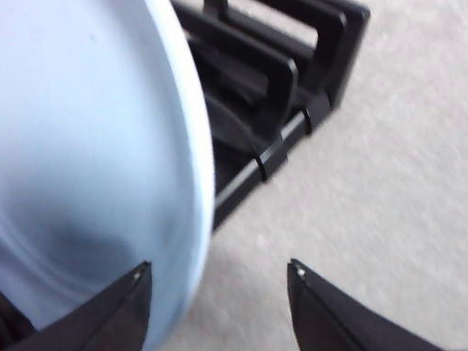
so is the rack seen at x=287, y=60 left of the tool tip or what
(Y/N) N
Would a 6 centimetres advance of the TCP along its approach vector fall short of the rack seen at x=287, y=60? (Y/N) Y
What's the remaining forward stroke to the blue plate seen at x=56, y=134? Report lengths in cm. 5.7 centimetres
In the image, to point at the rack seen at x=287, y=60, up or down for the end effector? up
The blue plate seen at x=56, y=134 sits on which side of the fingers, left or right? left
Teleop check: in the wrist view, should I jog up or down to line up with the blue plate seen at x=56, y=134, and how far? Report lengths in cm. up: 3.2 centimetres
